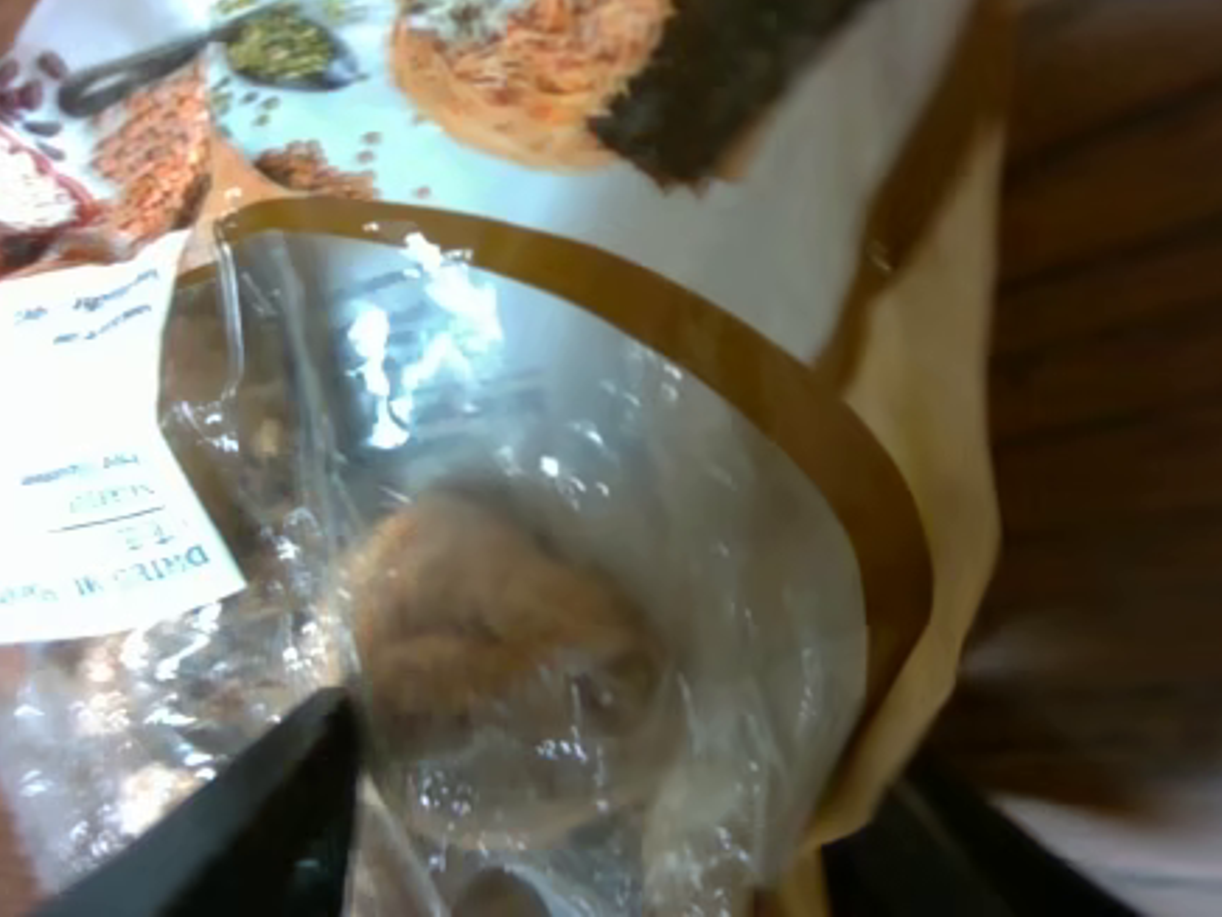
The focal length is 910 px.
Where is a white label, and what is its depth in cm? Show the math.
Position in the image: (57, 525)
Endpoints: (19, 280), (109, 631)
Apparent size = sqrt((109 - 19)^2 + (631 - 280)^2) = 362 px
Real size: about 4.3 cm
Depth = focal length * real size / apparent size = 910 * 4.3 / 362 = 10.8 cm
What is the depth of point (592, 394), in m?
0.079
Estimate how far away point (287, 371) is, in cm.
9.1
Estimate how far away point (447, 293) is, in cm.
8.2
